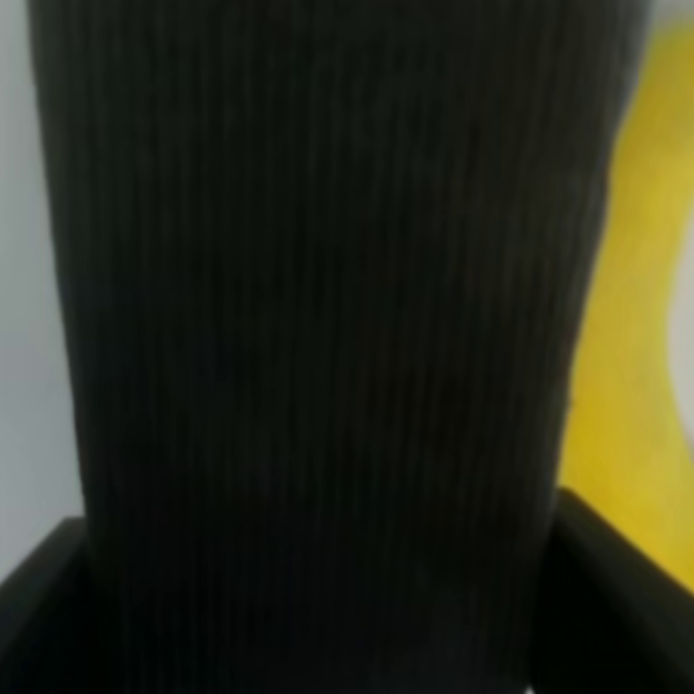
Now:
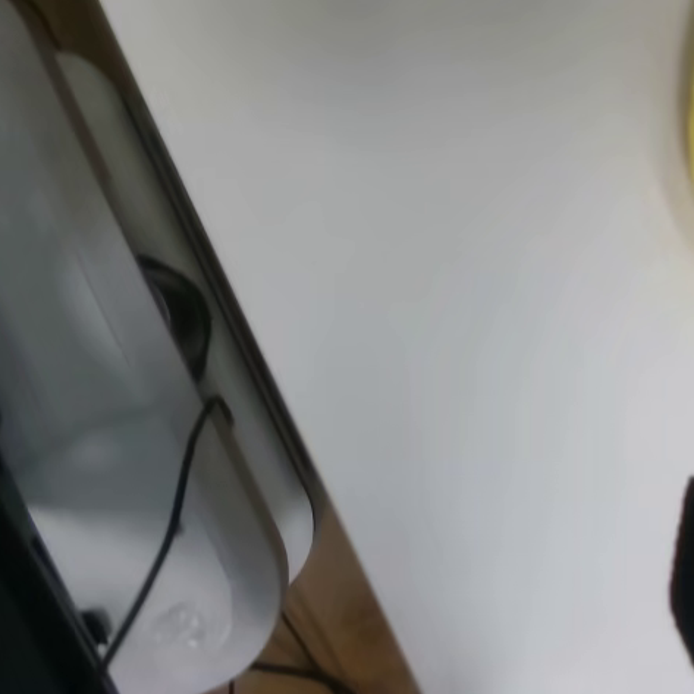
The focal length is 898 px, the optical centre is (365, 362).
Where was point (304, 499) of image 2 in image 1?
out of view
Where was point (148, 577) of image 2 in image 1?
out of view
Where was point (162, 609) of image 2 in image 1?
out of view
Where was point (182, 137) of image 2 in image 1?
out of view
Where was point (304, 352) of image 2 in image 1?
out of view
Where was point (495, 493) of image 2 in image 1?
out of view
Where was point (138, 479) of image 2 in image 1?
out of view
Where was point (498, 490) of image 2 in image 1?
out of view
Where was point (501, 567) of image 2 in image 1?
out of view
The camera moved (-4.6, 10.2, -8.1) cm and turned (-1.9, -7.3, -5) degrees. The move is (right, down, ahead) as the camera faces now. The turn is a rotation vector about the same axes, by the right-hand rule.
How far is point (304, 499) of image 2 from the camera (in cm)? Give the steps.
Same point in image 1: out of view, so can't triangulate
Depth by eye ≈ 71.9 cm
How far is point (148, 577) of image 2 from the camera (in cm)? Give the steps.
Same point in image 1: out of view, so can't triangulate
Depth by eye ≈ 54.6 cm
